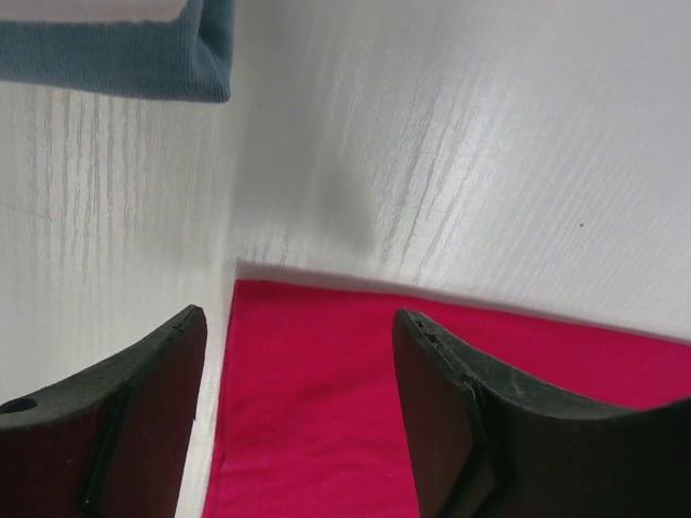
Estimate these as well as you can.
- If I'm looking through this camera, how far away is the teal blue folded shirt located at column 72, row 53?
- 8.0 cm.
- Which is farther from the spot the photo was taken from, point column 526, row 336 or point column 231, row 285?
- Point column 526, row 336.
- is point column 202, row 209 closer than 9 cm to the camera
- No.
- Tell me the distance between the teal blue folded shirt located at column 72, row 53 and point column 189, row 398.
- 8.6 cm.
